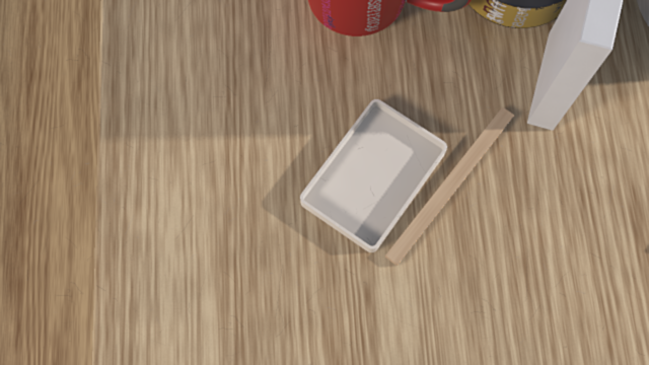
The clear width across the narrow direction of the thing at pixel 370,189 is 2.2 inches.
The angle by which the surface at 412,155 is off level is 0 degrees.
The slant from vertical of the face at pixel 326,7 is 5 degrees.
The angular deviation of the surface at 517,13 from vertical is 0 degrees.
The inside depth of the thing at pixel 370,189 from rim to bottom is 0.3 inches.
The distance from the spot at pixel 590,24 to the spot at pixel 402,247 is 6.7 inches.
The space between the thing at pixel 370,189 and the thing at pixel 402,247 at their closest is 0.3 inches.
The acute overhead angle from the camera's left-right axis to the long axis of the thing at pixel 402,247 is 51 degrees.
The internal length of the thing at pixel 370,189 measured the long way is 3.2 inches.
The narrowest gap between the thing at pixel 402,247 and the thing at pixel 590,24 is 0.4 inches.
